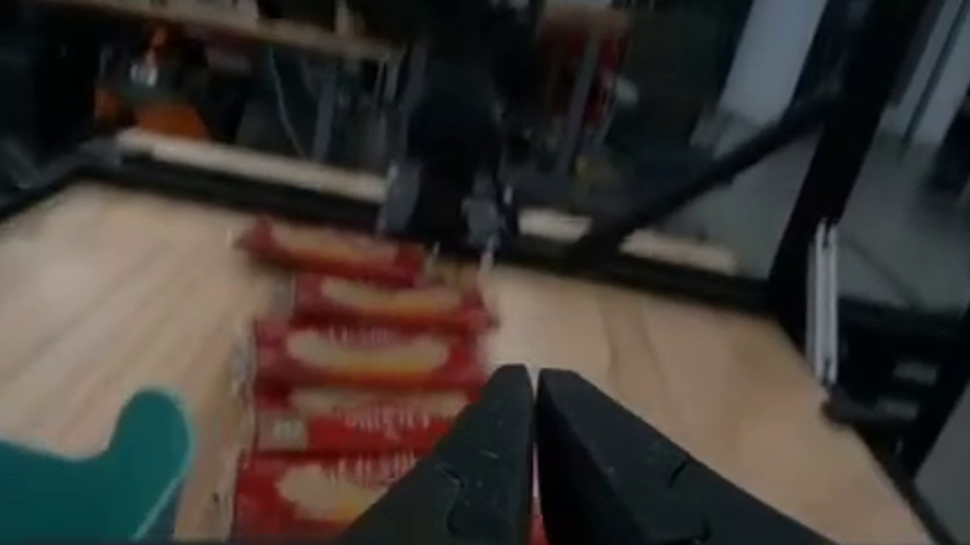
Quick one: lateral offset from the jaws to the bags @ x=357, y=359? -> 9.2 cm left
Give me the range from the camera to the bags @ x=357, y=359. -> 51.1 cm
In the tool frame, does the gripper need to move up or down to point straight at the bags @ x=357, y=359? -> down
